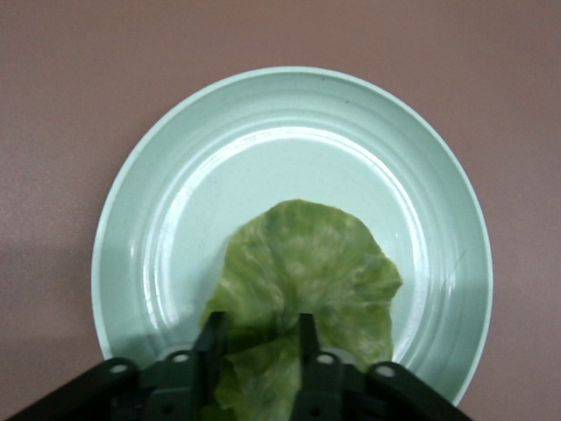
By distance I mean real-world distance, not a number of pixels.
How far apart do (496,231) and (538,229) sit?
0.122 ft

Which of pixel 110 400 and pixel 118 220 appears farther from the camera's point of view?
pixel 118 220

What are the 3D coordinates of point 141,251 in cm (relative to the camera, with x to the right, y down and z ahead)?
(-6.3, 1.6, 15.1)

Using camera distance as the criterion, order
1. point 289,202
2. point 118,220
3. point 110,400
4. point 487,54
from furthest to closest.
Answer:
point 487,54 → point 289,202 → point 118,220 → point 110,400

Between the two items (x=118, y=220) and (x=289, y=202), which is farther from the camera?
(x=289, y=202)

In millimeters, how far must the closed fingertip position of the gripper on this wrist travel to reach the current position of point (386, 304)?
63

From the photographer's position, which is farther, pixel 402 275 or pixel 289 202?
pixel 402 275

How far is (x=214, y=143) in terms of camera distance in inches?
6.51

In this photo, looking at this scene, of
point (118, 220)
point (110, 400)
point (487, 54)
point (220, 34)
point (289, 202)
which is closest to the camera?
point (110, 400)

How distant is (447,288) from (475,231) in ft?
0.118

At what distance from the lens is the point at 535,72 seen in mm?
252

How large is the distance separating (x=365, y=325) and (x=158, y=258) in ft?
0.334

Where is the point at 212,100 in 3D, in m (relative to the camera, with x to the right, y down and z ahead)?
(-0.032, -0.052, 0.155)

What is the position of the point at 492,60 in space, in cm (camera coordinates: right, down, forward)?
(15.0, -11.1, 24.2)

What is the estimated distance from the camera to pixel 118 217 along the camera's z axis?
0.459ft

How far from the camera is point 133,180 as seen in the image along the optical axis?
0.468ft

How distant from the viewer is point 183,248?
162 mm

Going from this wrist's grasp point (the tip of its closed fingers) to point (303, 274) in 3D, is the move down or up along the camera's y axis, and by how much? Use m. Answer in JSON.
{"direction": "up", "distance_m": 0.034}

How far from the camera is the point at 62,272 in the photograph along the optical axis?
15.3 cm

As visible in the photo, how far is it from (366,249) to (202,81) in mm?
124

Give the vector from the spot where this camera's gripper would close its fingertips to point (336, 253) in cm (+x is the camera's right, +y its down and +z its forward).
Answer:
(3.6, -4.4, 0.0)

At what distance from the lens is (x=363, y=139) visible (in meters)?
0.188

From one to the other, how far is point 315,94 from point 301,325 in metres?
0.113

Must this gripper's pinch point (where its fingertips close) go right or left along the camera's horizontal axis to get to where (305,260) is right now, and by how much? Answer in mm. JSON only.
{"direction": "right", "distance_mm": 21}

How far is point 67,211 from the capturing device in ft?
0.515

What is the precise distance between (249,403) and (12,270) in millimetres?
118

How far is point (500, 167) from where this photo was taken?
0.231m
